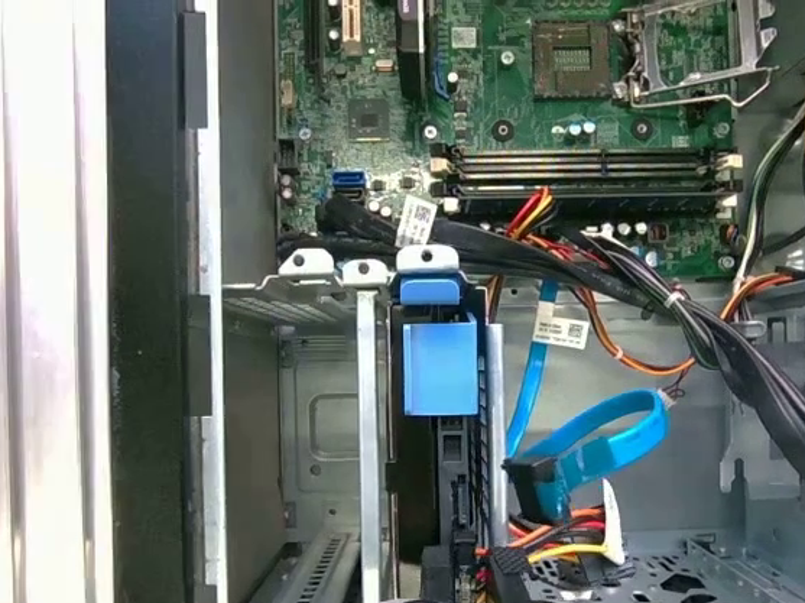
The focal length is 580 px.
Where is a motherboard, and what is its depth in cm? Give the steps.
Pixel: (463, 104)
Edges: (278, 139), (732, 139)
Apparent size = 732 - 278 = 454 px
True size ≈ 24.1 cm
Depth = focal length · true size / apparent size = 580 · 24.1 / 454 = 30.8 cm
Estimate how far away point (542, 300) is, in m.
0.260
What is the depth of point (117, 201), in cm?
14.5
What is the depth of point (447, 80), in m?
0.303
